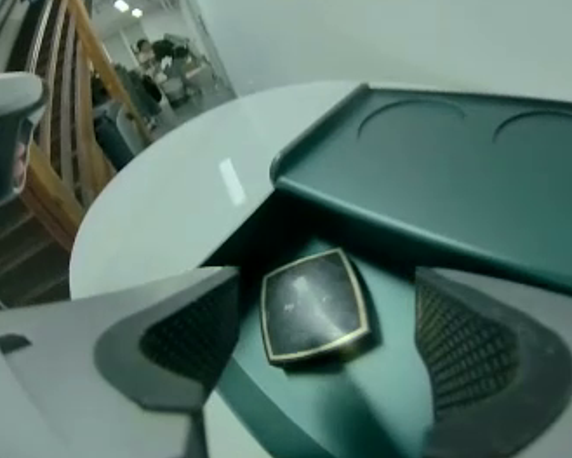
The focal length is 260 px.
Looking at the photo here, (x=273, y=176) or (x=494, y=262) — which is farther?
(x=273, y=176)

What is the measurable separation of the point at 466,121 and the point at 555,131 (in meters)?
0.061

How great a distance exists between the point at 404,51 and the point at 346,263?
0.374 metres

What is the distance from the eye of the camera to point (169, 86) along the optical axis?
3.519 m

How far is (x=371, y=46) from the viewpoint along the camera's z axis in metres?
0.391

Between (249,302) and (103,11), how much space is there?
5274 mm

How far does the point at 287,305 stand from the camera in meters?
0.175

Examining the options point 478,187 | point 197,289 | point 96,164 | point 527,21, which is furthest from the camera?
point 96,164

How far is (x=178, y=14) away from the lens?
10.815ft

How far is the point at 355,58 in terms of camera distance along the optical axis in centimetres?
45.9

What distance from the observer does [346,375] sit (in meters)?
0.154

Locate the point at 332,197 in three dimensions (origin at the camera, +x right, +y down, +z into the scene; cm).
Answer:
(2.8, -1.8, 15.6)

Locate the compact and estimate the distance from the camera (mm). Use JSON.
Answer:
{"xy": [313, 309], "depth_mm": 166}

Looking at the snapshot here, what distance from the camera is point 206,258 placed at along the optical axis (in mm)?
178

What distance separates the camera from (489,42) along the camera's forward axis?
19.8 centimetres

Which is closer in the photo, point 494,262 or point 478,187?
point 494,262

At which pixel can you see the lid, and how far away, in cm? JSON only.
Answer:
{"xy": [517, 187], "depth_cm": 10.4}

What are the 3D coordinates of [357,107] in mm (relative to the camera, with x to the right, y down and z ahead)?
(62, -105, 207)

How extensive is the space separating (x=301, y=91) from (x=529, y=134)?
44.4 cm
